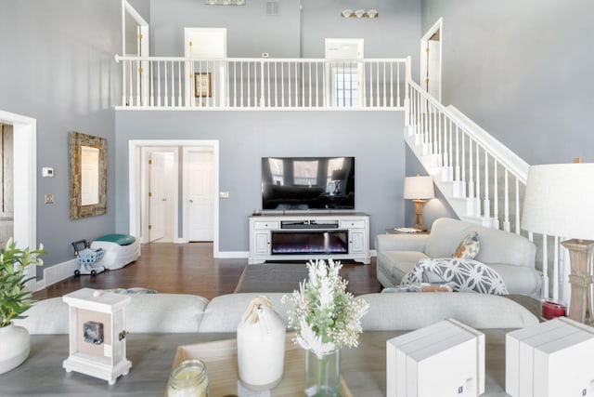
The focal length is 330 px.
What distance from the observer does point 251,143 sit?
5797 mm

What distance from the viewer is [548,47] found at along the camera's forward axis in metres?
3.54

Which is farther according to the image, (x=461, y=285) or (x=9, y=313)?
(x=461, y=285)

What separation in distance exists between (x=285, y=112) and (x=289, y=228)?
2.01 meters

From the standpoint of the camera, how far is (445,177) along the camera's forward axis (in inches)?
172

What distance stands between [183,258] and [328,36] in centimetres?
532

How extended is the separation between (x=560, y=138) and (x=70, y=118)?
589cm

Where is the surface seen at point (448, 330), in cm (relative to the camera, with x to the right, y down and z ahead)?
(40, 34, 87)

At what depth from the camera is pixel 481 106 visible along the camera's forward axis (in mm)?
4891

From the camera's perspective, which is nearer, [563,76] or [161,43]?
[563,76]

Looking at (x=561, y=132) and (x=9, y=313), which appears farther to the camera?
(x=561, y=132)

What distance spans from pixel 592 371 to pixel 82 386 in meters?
1.29

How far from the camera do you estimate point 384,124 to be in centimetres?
583

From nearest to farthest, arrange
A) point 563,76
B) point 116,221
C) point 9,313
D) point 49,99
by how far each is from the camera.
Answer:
1. point 9,313
2. point 563,76
3. point 49,99
4. point 116,221

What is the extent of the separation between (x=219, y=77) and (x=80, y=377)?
6.69 metres

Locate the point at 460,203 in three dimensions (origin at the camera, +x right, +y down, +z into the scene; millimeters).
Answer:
(1978, 56, 4008)

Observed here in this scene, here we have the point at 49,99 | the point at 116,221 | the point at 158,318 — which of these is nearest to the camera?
the point at 158,318

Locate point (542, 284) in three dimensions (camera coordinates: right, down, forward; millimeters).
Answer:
(1994, 701, 2695)

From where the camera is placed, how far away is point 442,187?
4.42m

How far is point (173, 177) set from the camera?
781 cm

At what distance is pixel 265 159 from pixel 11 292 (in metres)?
4.90

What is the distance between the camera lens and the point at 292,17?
268 inches

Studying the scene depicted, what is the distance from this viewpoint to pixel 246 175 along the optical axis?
5801 millimetres
